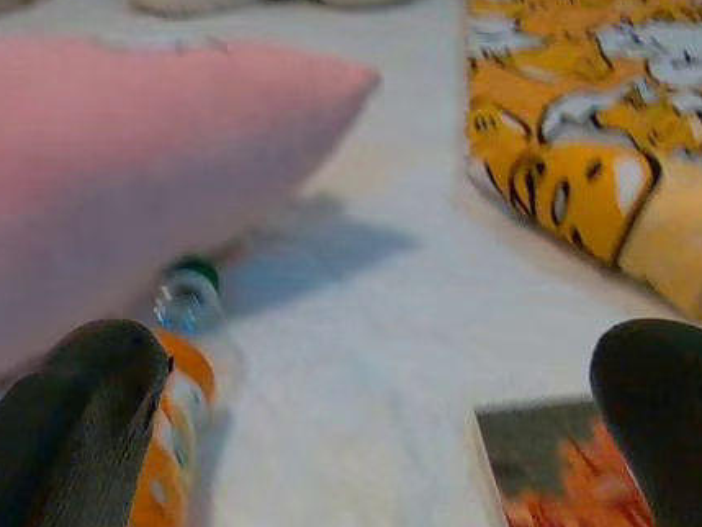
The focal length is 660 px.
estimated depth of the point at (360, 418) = 310 mm
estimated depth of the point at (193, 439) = 266 mm
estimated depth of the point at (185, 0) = 1019 mm
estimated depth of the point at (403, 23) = 921 mm
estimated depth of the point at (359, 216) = 477 mm
